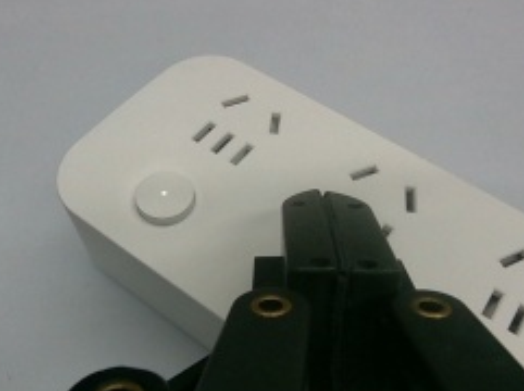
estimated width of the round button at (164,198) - 1.4 centimeters
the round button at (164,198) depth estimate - 11.2 centimeters
